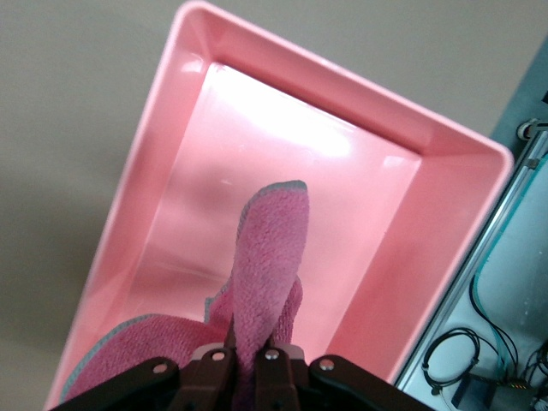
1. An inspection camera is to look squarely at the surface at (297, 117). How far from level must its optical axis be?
roughly 89°
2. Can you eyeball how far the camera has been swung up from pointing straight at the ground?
roughly 14°
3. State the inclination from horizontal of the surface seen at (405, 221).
roughly 86°
